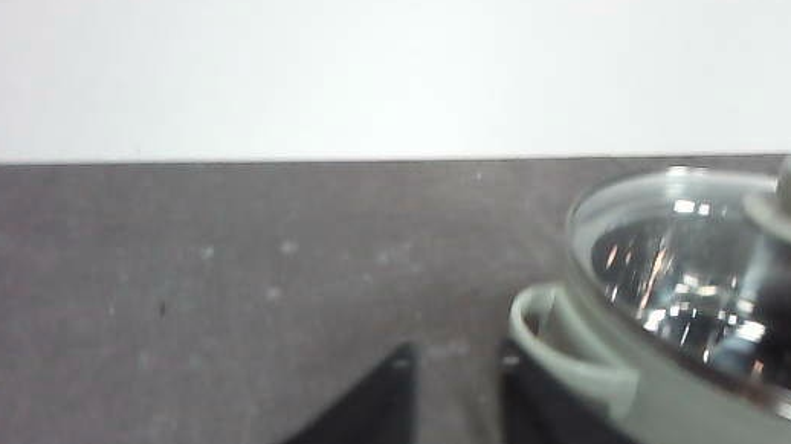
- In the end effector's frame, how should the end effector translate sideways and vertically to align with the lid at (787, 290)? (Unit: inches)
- 7.2 inches to the right / 3.9 inches down
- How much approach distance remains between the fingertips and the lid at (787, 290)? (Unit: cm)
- 23.6 centimeters
